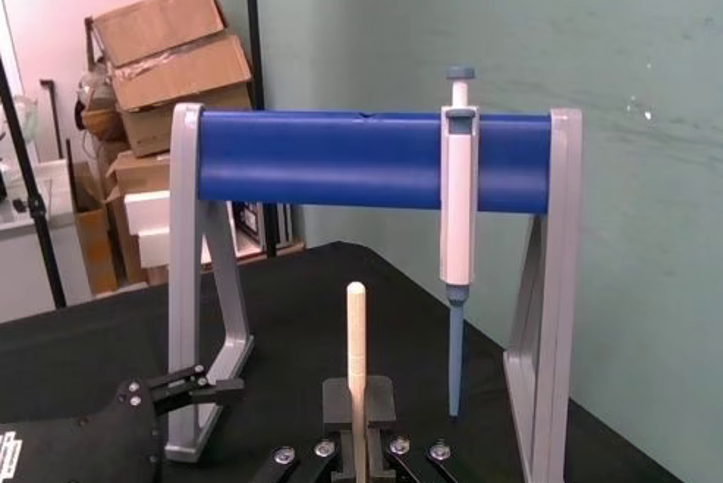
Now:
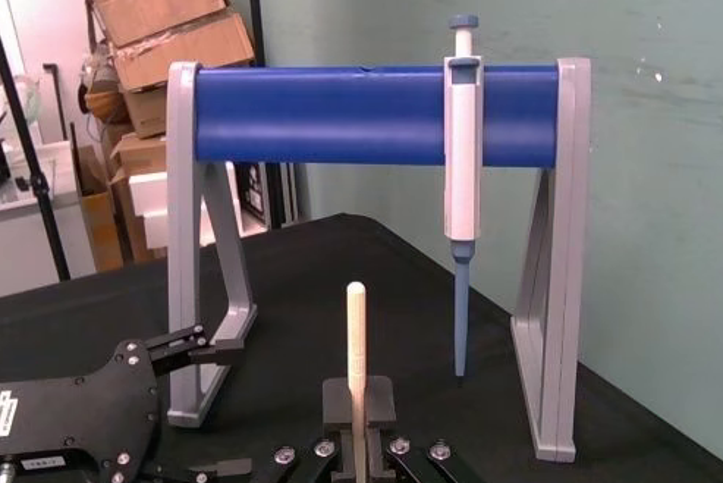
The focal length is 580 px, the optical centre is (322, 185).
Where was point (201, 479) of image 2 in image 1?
out of view
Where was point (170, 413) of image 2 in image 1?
[168, 448]
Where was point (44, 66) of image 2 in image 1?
[41, 82]
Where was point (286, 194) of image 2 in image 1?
[281, 215]
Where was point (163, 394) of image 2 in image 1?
[163, 432]
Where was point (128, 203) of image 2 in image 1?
[123, 221]
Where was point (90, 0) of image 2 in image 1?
[89, 20]
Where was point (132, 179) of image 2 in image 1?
[128, 198]
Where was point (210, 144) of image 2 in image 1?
[212, 185]
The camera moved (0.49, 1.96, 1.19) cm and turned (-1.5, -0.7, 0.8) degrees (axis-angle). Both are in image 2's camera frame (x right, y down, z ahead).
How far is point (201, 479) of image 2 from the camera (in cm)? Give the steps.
Match in image 1: out of view, so can't triangulate
Depth by eye ≈ 29.8 cm
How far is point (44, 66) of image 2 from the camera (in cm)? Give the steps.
Match in image 1: (41, 82)
Lens distortion: small
With the camera's turn undone = (41, 82) rotated by (1.5, 0.7, -0.8) degrees = (47, 71)
Parallax in y = 71 − 66 = 5 px, too small to triangulate
Depth by eye ≈ 240.0 cm
